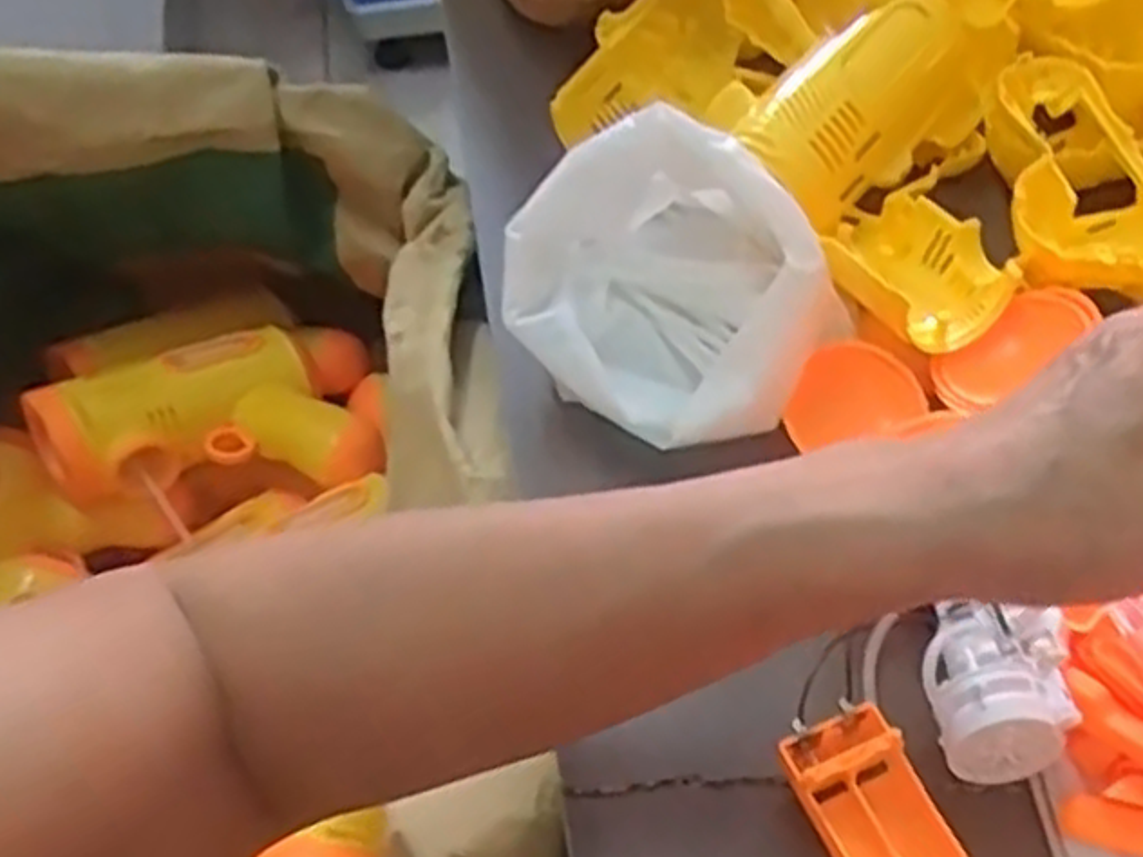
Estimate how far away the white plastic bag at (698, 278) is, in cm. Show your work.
Edge pixels: (527, 201), (781, 418)
Actual size: about 12.3 cm
Size in pixels = sqrt((781 - 527)^2 + (418 - 201)^2) = 334 px
Focal length: about 1150 px
Depth = focal length * actual size / size in pixels = 1150 * 12.3 / 334 = 42.4 cm
